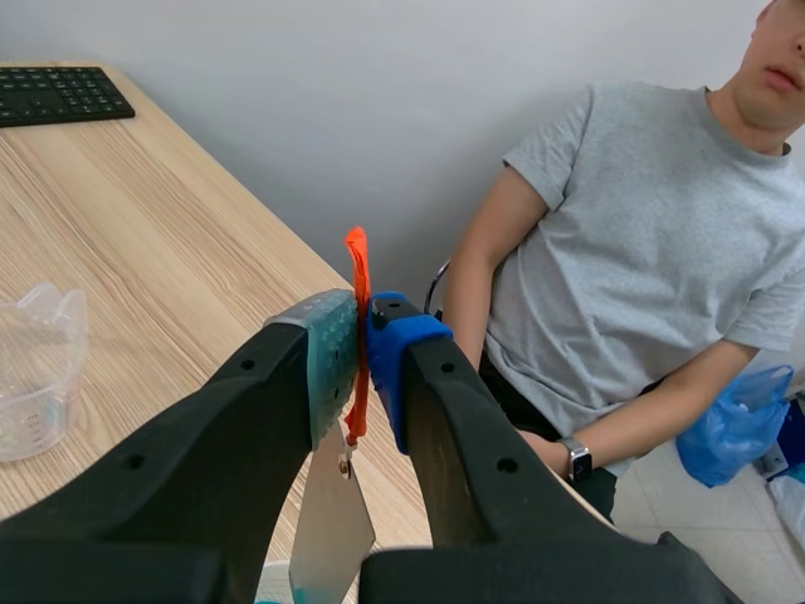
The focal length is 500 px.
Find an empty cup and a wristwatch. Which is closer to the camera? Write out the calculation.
Empty cup: at (37, 368), depth ≈ 41.6 cm
Wristwatch: at (577, 462), depth ≈ 70.7 cm
Depths: 41.6 < 70.7
Answer: empty cup
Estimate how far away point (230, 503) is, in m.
0.08
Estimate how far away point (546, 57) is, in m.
0.83
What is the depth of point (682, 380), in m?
0.79
